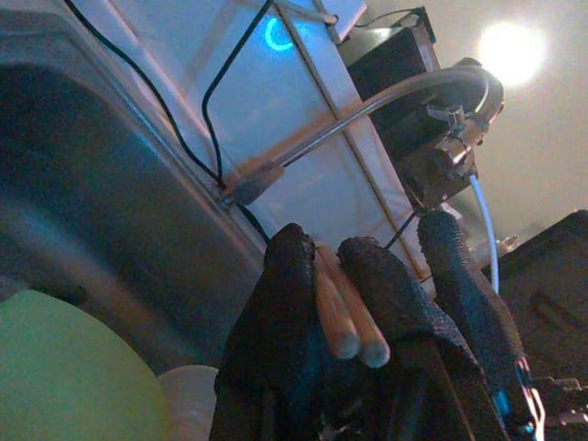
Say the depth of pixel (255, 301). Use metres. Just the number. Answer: 0.070
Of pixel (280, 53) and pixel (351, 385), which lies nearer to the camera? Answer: pixel (351, 385)
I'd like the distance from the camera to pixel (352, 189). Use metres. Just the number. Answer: 0.586
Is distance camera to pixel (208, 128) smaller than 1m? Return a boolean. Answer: true
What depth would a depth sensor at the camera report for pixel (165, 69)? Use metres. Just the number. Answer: 0.444
